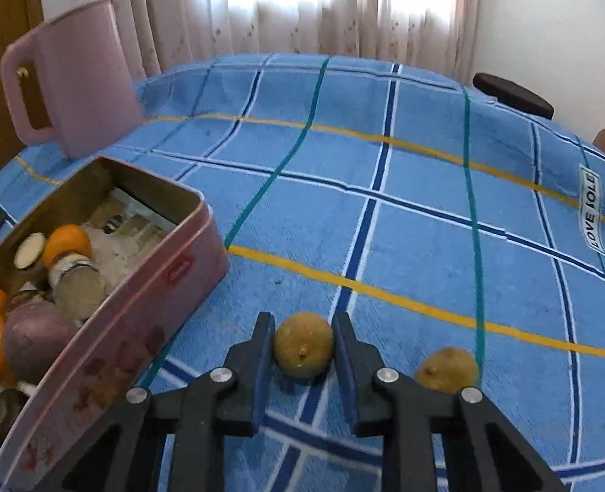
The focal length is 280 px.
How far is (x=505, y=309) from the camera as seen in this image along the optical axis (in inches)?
5.04

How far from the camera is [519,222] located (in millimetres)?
171

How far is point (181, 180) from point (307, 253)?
13.4 cm

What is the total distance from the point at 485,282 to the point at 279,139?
208 mm

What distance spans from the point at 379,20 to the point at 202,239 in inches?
58.68

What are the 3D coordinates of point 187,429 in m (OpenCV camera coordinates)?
(-0.028, 0.044, 0.053)

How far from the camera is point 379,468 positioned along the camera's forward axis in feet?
0.28

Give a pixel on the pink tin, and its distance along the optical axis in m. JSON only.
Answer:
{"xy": [151, 298], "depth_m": 0.108}

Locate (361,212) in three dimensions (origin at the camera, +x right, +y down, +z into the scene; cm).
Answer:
(3.8, -2.2, 18.1)

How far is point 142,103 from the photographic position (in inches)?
13.68

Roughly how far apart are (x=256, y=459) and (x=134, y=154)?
302 millimetres

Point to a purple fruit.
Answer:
(36, 341)

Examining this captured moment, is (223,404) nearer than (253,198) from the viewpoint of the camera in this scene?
Yes

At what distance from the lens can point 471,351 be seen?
11.5 centimetres

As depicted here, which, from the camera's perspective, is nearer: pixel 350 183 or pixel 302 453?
pixel 302 453

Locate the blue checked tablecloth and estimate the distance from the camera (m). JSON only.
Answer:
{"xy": [412, 216], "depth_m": 0.178}

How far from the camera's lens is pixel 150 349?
115mm

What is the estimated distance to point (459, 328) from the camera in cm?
12.4

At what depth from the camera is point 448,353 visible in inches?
3.95

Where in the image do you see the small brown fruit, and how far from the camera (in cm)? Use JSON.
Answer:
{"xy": [303, 345], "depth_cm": 10.1}
